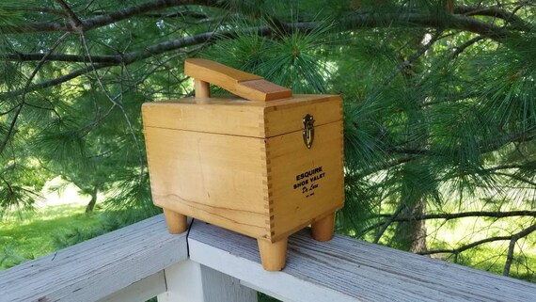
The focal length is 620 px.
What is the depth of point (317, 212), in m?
0.885
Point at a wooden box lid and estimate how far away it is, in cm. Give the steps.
Position in the image: (240, 112)
Edge pixels: (146, 103), (341, 108)
Span in pixels = √((341 − 146)² + (108 − 103)²) = 195 px
True span ≈ 26.9 cm
Depth = focal length × true span / span in pixels = 620 × 26.9 / 195 = 85.5 cm
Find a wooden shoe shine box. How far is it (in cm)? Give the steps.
Position in the image: (247, 157)
Edge pixels: (144, 123), (343, 191)
Span in pixels = √((343 − 144)² + (191 − 123)²) = 210 px
True span ≈ 29.2 cm
Depth = focal length × true span / span in pixels = 620 × 29.2 / 210 = 86.2 cm
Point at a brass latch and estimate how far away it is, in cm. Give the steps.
Position in the image: (308, 130)
Edge pixels: (308, 114), (308, 148)
Span in pixels = 148 − 114 = 34 px
True span ≈ 4.6 cm
Depth = focal length × true span / span in pixels = 620 × 4.6 / 34 = 83.9 cm
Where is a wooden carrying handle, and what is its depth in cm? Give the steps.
Position in the image: (231, 81)
Edge pixels: (184, 69), (291, 96)
Span in pixels = √((291 − 184)² + (96 − 69)²) = 110 px
True span ≈ 15.6 cm
Depth = focal length × true span / span in pixels = 620 × 15.6 / 110 = 87.9 cm
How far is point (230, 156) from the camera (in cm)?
83.3
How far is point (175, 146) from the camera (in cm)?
92.2
